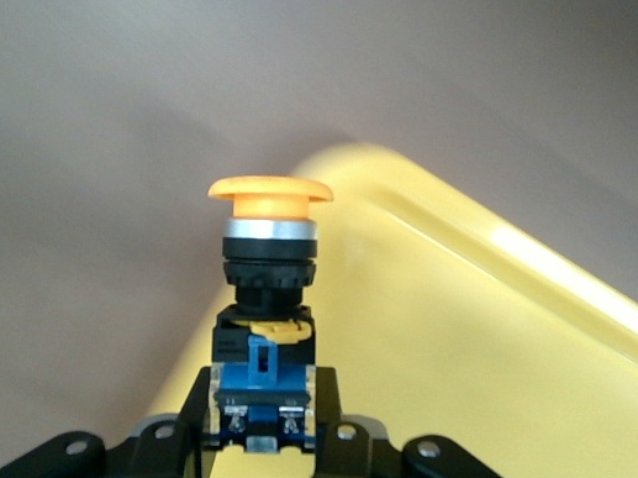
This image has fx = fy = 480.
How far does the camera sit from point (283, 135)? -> 8.8 inches or so.
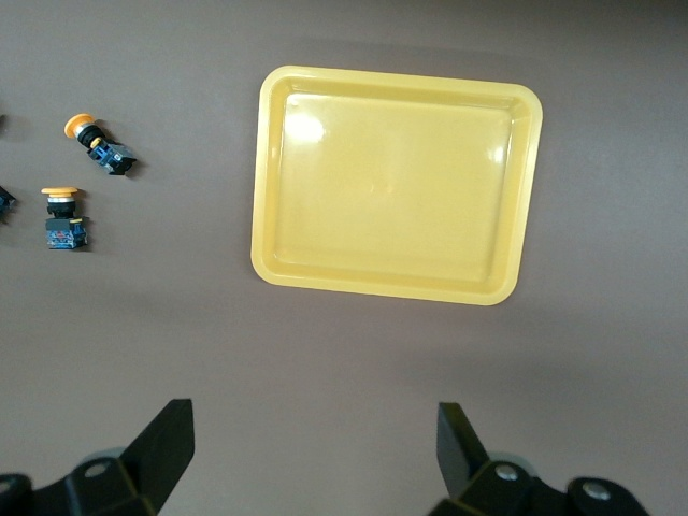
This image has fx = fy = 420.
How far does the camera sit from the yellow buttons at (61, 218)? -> 21.1 inches or so.
